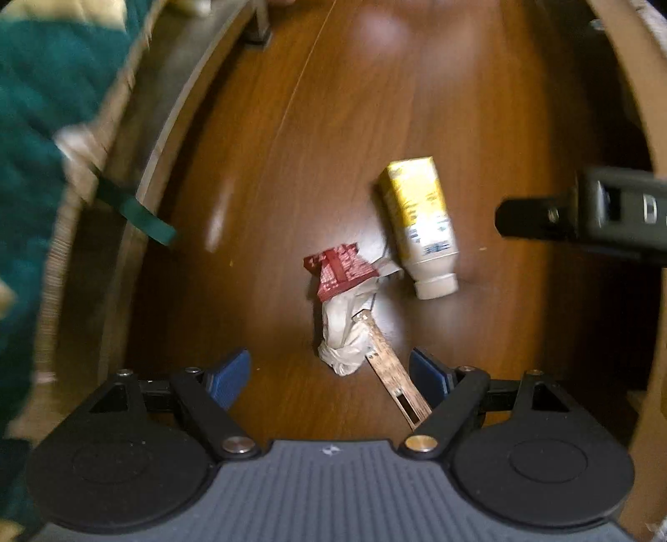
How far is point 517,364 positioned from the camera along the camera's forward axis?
0.322 m

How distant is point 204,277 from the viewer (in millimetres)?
300

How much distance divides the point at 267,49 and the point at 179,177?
0.670 ft

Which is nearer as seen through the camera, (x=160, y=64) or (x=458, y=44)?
(x=160, y=64)

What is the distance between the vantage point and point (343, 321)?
26.6 centimetres

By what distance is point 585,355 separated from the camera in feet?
1.091

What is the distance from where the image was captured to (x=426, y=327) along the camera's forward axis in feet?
1.033

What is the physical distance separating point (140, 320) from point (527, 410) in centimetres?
34.3

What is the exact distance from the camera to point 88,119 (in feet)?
0.326

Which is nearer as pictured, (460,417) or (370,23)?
(460,417)

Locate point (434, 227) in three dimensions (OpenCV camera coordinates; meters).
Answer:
(0.095, -0.046, 0.270)

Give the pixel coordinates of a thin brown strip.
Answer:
(394, 377)

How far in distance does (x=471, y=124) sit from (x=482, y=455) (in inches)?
15.64

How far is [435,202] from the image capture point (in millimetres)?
271

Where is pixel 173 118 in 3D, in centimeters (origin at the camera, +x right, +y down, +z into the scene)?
(-12.4, -12.7, 20.2)

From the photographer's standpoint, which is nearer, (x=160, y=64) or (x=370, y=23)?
(x=160, y=64)

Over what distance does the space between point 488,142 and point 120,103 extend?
392mm

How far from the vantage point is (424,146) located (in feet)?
1.075
